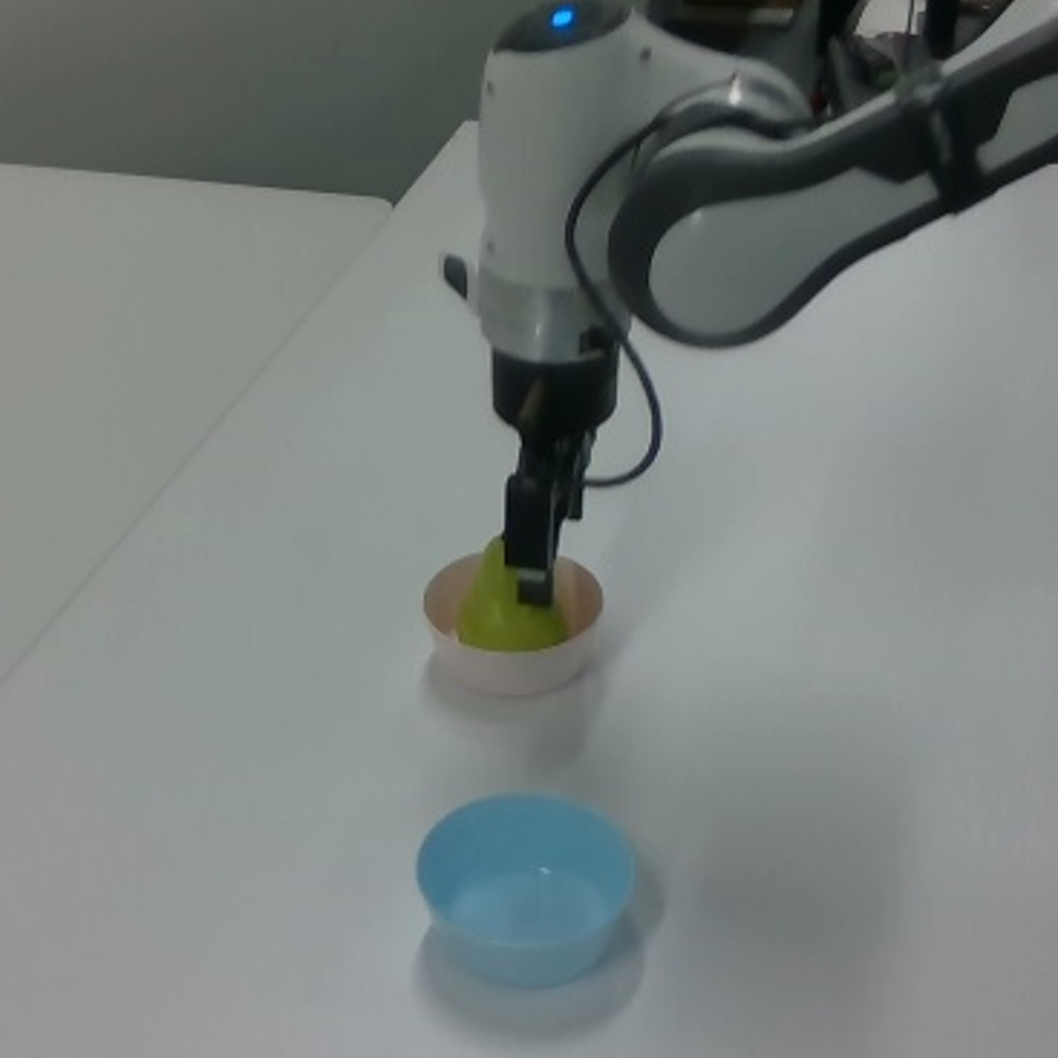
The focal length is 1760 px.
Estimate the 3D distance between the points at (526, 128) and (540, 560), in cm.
25.3
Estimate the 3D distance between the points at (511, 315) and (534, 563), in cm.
14.9
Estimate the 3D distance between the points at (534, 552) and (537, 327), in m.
0.138
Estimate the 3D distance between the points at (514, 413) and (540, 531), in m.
0.070
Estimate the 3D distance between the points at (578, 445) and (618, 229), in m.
0.234
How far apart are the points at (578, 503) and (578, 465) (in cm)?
9.9
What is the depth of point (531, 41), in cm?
88.5
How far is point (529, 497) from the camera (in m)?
1.007
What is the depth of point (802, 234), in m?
0.821
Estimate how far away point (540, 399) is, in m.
1.000
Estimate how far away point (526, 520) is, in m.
1.014
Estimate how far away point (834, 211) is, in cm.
81.6
